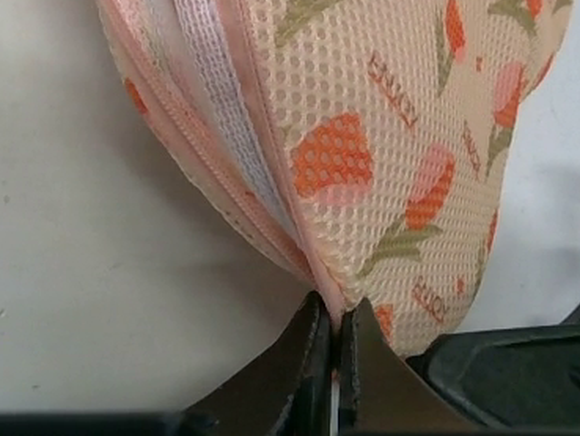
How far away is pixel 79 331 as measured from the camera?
16.6 cm

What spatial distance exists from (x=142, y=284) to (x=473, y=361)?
0.095 m

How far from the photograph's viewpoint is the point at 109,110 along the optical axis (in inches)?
7.14

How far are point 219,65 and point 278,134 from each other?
0.018 meters

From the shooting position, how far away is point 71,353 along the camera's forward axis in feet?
0.537

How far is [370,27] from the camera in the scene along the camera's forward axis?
0.139 metres

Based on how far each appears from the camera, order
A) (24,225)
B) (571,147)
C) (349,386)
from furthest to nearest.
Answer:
(571,147) > (24,225) > (349,386)

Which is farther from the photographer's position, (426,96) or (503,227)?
(503,227)

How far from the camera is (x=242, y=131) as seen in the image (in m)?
0.127

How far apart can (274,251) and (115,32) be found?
5.6 cm

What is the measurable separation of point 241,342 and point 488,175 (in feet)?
0.299

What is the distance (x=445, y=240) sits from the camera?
0.529 ft

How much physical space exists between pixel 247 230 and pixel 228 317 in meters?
0.056

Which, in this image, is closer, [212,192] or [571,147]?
[212,192]

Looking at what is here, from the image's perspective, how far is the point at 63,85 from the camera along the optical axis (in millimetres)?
176

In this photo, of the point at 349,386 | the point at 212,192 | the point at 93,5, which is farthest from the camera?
the point at 93,5

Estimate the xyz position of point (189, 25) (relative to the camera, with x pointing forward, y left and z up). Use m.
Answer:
(0.124, 0.019, 0.037)

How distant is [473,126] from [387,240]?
0.178ft

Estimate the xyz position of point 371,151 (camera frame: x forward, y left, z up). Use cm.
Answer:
(13.8, -1.9, 1.5)

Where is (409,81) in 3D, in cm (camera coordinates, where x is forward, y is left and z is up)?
(14.9, -2.9, 3.3)

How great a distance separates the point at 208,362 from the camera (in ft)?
0.605

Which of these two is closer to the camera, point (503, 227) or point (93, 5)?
point (93, 5)

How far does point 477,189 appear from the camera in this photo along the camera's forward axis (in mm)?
176
